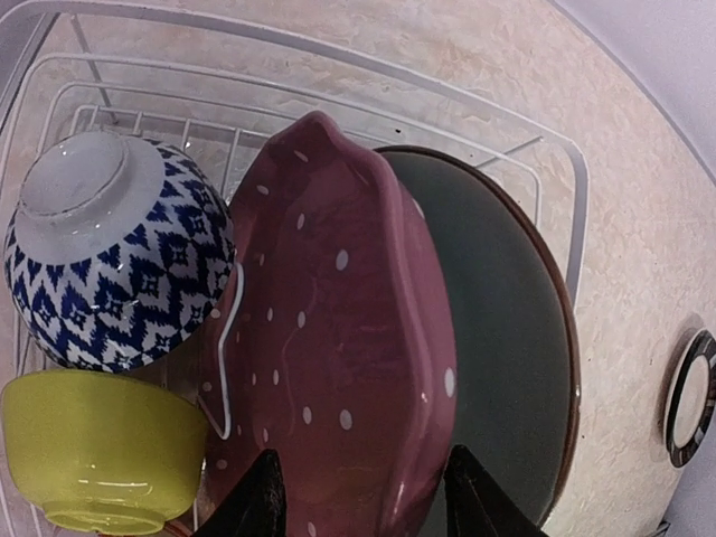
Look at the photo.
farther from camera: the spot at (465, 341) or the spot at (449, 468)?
the spot at (465, 341)
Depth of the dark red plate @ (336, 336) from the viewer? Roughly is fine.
~11 centimeters
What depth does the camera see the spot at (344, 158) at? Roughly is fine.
~11 centimeters
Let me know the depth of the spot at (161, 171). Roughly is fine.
~14 centimeters
